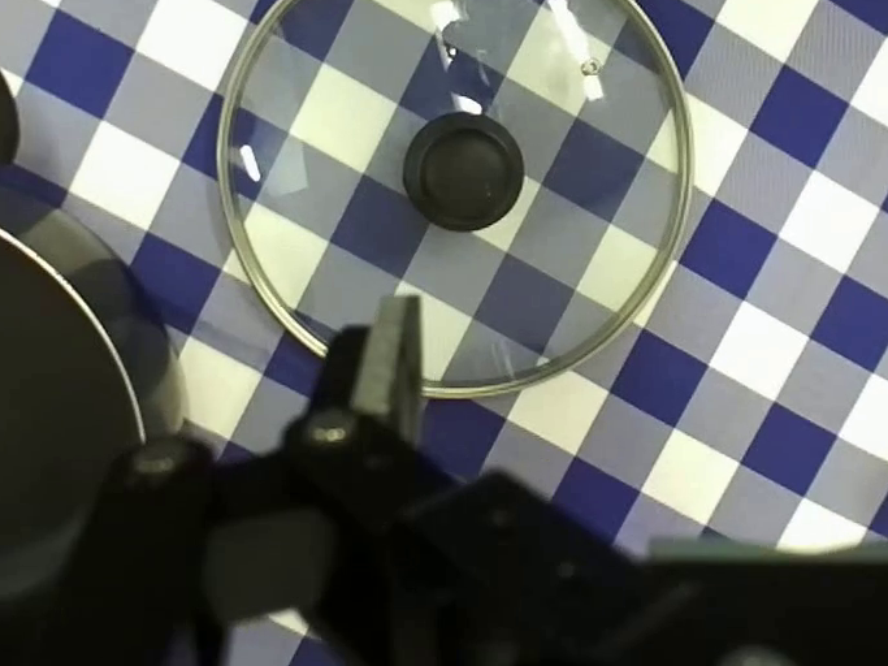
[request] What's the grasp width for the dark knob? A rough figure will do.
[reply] 59 mm
